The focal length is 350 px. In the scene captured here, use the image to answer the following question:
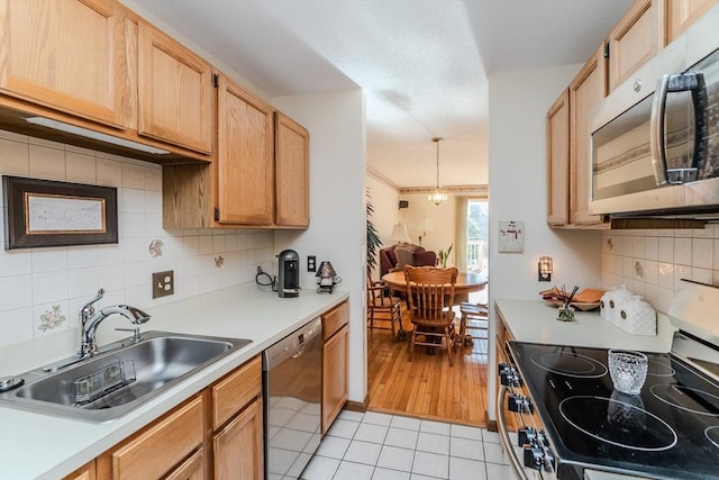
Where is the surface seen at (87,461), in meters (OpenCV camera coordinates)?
(-0.58, 0.47, 0.75)

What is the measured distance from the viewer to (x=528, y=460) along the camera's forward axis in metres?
0.89

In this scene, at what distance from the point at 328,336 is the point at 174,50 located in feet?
5.41

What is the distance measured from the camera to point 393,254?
6.37 m

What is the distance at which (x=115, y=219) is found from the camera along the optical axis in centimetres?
149

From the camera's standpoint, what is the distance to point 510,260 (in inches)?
88.7

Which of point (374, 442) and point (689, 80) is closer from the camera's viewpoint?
point (689, 80)

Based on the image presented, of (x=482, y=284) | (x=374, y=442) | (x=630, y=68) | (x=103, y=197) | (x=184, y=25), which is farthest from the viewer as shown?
(x=482, y=284)

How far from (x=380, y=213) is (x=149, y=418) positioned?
5824 millimetres

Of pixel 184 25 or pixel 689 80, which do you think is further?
pixel 184 25

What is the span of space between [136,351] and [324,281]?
4.02 ft

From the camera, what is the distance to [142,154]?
5.03ft

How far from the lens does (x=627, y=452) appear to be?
739 mm

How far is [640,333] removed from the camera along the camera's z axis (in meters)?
1.52

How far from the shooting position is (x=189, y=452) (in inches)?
41.6

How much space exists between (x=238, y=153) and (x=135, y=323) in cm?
94

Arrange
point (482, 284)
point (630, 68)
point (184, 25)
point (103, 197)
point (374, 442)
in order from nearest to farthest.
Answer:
point (630, 68) < point (103, 197) < point (184, 25) < point (374, 442) < point (482, 284)

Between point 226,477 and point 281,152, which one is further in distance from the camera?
point 281,152

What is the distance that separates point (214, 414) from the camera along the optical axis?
1.16m

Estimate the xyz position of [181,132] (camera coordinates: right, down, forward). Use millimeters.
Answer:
(-735, -445, 1438)

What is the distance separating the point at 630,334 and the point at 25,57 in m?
2.34

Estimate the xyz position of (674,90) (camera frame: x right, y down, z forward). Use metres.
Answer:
(0.67, -0.32, 0.75)

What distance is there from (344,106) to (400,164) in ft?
9.87
